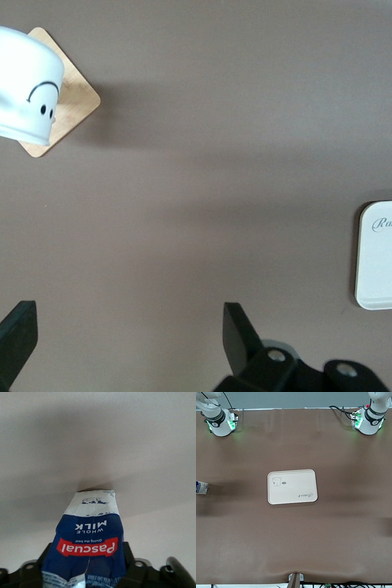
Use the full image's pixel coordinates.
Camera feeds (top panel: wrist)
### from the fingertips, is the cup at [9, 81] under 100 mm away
No.

